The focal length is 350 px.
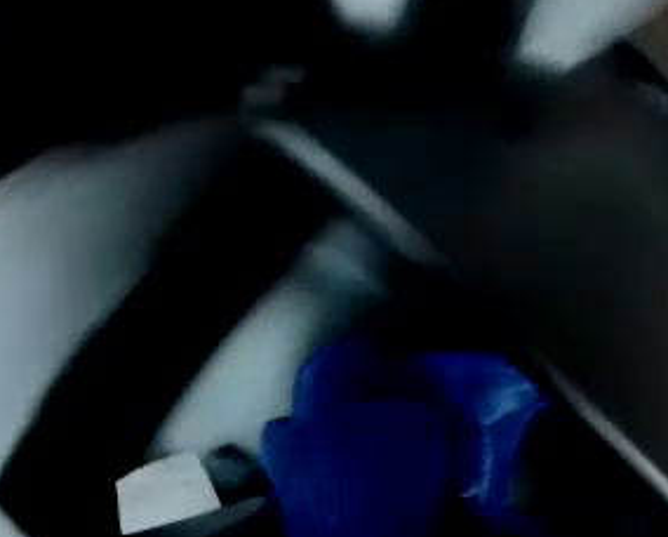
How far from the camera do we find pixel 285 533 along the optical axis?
7.2 centimetres

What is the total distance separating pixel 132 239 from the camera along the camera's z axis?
0.549 ft

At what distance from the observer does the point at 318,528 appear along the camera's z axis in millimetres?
68

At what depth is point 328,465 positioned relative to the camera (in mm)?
77

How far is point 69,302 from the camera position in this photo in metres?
0.154

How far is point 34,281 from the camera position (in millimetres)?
157

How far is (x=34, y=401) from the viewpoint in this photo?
0.134 m

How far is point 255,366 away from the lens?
147mm

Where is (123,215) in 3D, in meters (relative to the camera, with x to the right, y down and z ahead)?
(-0.108, -0.030, 0.172)

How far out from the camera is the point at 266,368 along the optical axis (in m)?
0.146
